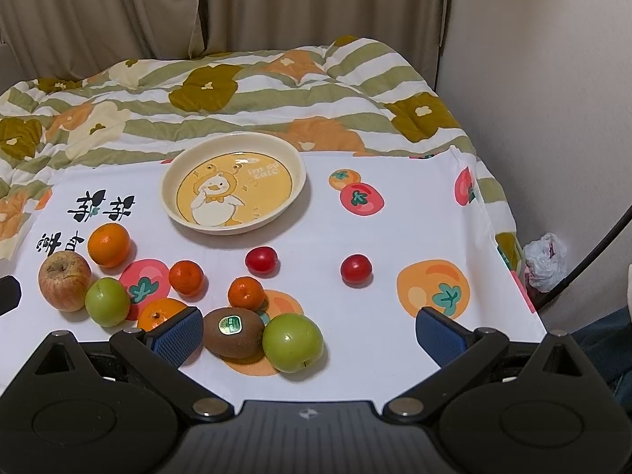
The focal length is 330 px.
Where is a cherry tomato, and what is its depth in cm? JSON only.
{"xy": [355, 269], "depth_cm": 34.6}
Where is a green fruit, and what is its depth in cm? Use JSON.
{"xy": [293, 342], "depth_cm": 27.2}
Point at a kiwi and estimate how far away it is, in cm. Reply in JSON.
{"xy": [231, 330], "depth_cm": 28.5}
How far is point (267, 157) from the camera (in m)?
0.490
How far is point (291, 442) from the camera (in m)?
0.048
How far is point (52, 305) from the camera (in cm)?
29.0
